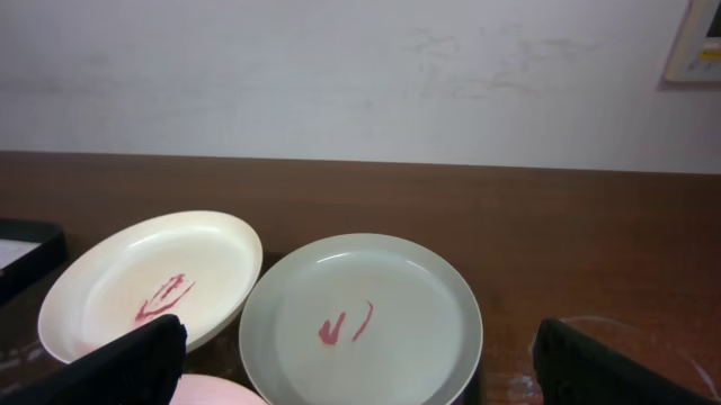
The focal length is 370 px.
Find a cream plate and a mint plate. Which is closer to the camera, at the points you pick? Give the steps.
Cream plate: at (152, 294), depth: about 34.4 cm
Mint plate: at (361, 322), depth: about 30.8 cm
Comparison: 30.8 < 34.4
Answer: mint plate
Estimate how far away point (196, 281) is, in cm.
35.3
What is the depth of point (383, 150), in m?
0.632
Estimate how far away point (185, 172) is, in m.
0.613
